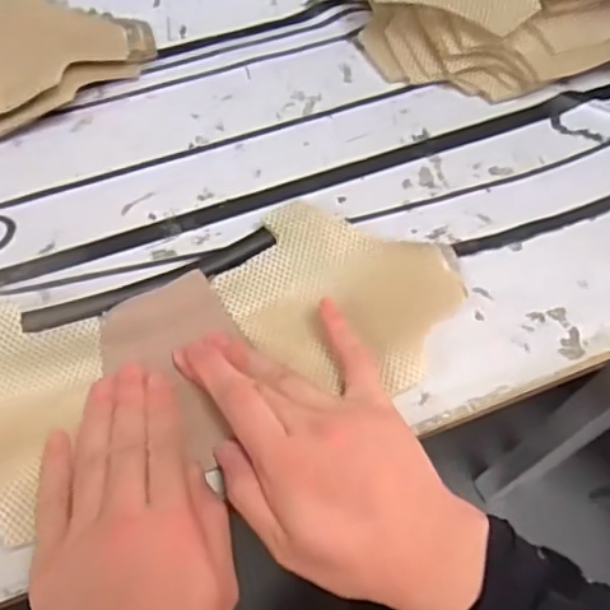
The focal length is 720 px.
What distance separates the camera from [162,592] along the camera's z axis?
0.338 meters

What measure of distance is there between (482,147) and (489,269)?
0.101m

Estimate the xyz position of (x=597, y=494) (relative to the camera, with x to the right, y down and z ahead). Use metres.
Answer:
(0.447, 0.290, 1.104)

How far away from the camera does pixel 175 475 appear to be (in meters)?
0.375

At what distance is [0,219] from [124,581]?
254 millimetres

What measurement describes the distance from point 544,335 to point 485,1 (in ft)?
0.740

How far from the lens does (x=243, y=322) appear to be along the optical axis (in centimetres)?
44.2

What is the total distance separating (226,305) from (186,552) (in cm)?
15.3

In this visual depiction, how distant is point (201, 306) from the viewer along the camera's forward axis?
43.8cm

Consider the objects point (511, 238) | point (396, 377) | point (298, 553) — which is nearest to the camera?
point (298, 553)

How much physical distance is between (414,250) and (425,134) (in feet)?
0.356

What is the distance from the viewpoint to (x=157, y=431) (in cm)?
39.1

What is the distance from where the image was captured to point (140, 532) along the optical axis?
13.84 inches

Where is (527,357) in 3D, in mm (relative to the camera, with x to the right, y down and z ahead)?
(140, 33, 455)

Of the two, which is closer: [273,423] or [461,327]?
[273,423]

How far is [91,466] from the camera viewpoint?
0.378m

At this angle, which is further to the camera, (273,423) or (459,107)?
(459,107)

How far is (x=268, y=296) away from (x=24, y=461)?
0.168m

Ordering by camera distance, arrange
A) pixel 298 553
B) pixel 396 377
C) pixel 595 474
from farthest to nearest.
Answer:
pixel 595 474 > pixel 396 377 > pixel 298 553

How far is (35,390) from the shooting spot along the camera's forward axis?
16.18 inches

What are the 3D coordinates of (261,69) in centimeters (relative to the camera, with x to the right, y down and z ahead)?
(-3.2, -17.5, 54.0)

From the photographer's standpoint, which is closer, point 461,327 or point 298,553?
point 298,553

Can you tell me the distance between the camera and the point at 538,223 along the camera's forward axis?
499 millimetres
